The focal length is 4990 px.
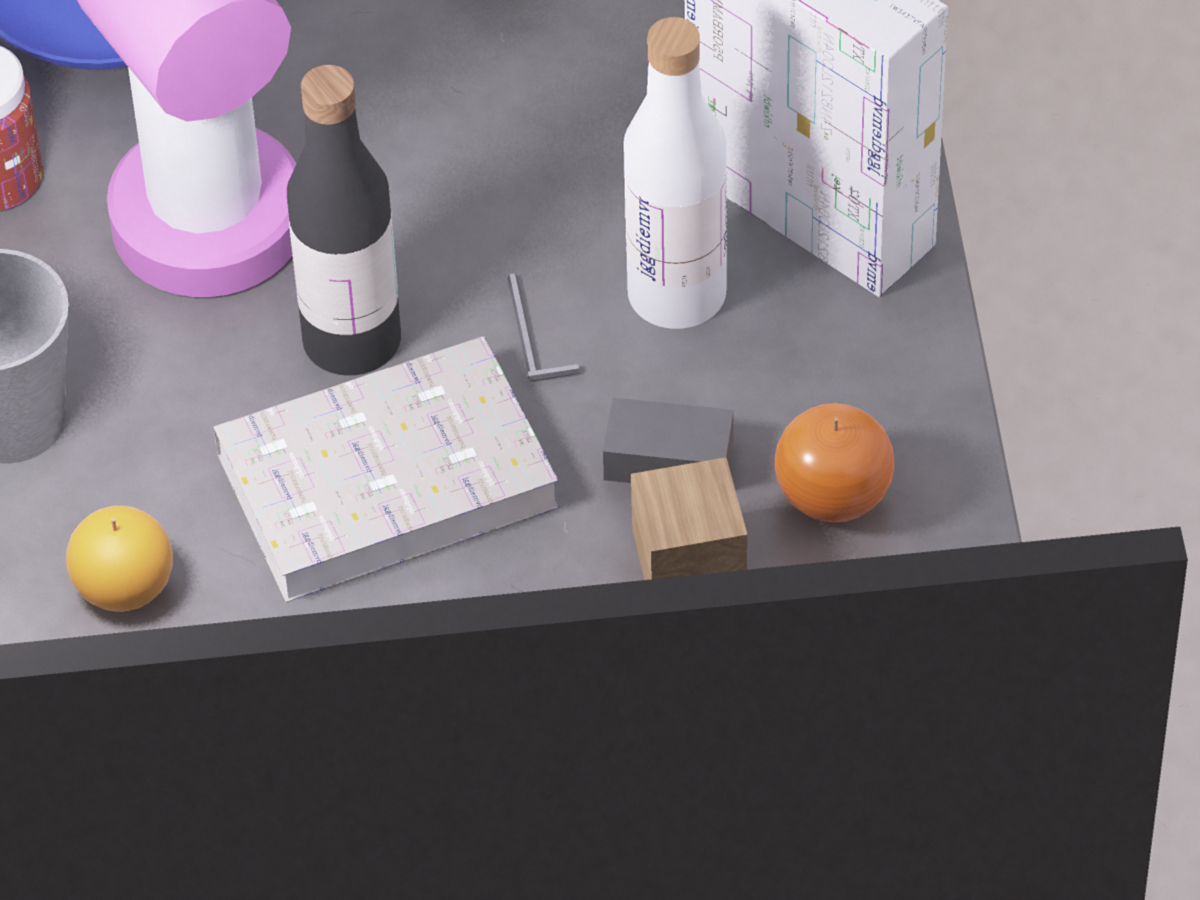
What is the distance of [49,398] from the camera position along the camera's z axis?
115.45 inches

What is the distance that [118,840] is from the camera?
249.5 centimetres

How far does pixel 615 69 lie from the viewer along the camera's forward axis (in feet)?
10.33

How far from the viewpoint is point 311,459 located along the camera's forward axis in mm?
2933

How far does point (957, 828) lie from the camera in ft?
8.44

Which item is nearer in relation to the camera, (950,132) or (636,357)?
(636,357)

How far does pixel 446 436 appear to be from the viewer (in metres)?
2.94

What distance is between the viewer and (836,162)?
9.735ft

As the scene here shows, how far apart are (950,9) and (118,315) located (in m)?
1.37

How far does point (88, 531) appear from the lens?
287.2cm

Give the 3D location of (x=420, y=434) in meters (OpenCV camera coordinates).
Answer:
(-0.106, -0.009, 2.942)

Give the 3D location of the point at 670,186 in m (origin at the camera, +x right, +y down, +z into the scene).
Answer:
(0.041, -0.154, 2.915)

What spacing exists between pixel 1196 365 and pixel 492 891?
1.56 meters

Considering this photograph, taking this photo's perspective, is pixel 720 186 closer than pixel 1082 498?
Yes

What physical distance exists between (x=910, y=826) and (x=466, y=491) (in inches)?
17.97

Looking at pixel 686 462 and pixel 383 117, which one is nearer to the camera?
pixel 686 462

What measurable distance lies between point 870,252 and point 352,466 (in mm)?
342
